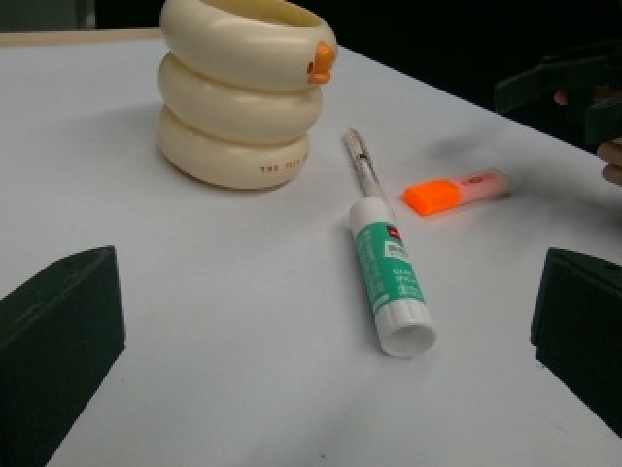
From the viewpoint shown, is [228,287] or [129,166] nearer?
[228,287]

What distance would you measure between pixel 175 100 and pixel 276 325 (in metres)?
0.139

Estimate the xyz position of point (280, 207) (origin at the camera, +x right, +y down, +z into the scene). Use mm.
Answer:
(-19, -17, 268)

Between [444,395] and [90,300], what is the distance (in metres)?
0.167

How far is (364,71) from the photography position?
554 millimetres

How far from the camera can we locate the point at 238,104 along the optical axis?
227 millimetres

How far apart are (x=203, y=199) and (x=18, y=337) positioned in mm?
203

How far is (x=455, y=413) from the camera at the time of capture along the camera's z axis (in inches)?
7.30

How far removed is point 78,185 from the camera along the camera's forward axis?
0.232m

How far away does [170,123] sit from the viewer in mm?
250

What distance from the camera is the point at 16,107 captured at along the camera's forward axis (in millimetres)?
277

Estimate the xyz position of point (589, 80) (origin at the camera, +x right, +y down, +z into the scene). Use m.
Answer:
(0.211, -0.116, 0.328)

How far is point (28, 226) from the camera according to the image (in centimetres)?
19.9

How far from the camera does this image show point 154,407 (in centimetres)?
15.1

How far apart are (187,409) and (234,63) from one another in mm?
164

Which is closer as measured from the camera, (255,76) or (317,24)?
(255,76)

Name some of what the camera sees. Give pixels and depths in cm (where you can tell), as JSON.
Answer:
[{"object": "clear pen", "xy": [360, 168]}, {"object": "green-and-white glue stick", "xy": [389, 275], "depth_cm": 20.6}, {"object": "orange beak", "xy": [321, 63], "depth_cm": 22.9}, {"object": "orange highlighter", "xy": [455, 191], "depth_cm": 32.1}]

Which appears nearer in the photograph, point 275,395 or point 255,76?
point 275,395
